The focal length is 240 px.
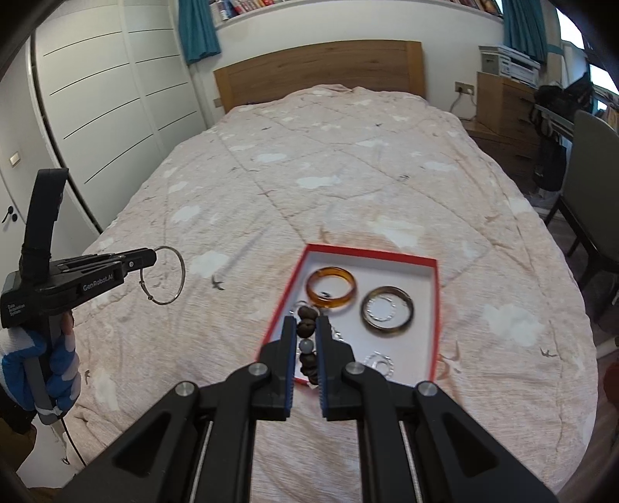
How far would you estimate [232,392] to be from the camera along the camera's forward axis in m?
0.066

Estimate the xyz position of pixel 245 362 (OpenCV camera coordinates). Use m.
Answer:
(-0.081, 0.134, 0.287)

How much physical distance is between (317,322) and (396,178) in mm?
540

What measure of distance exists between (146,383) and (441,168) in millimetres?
833

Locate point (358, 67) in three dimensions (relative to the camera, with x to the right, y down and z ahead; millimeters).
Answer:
(356, -1314, 1196)

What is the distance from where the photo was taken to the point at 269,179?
634mm

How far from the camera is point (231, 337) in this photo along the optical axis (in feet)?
1.042

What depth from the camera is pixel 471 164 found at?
52.5 centimetres

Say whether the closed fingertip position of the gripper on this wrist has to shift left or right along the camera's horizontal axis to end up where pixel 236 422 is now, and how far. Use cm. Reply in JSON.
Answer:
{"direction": "left", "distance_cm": 2.1}

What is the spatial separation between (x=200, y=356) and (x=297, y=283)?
183 millimetres

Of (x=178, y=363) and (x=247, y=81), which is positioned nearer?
(x=178, y=363)

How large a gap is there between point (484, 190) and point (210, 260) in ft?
2.084

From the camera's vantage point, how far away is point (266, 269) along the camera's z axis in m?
0.392

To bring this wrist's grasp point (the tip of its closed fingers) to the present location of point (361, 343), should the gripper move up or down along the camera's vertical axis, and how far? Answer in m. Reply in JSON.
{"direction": "down", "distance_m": 0.070}

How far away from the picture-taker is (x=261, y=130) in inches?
40.21

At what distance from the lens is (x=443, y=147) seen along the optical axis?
644 millimetres

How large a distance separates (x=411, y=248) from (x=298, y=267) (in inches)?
7.41

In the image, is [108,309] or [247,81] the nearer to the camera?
[108,309]

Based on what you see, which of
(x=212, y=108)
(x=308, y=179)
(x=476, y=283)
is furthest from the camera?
(x=212, y=108)

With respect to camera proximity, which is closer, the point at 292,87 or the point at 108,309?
the point at 108,309

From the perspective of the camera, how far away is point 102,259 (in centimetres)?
18.2

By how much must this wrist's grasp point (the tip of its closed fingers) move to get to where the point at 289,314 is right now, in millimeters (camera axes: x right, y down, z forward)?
(-26, 39, 200)

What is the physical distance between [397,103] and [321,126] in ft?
1.526

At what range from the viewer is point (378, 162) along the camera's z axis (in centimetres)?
62.3

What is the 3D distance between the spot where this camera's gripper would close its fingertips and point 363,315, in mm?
196

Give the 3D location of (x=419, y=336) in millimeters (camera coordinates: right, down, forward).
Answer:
(147, 99, 275)

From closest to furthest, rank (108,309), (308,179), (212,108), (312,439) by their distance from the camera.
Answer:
(312,439)
(108,309)
(308,179)
(212,108)
